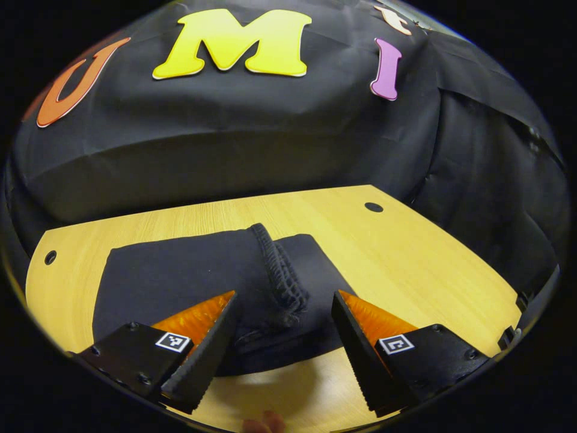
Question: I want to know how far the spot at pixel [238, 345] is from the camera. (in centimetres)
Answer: 14.0 centimetres

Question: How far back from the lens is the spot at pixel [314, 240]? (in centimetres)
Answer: 30.2 centimetres

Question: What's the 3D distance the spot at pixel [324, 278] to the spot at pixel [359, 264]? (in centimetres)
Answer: 8.0 centimetres

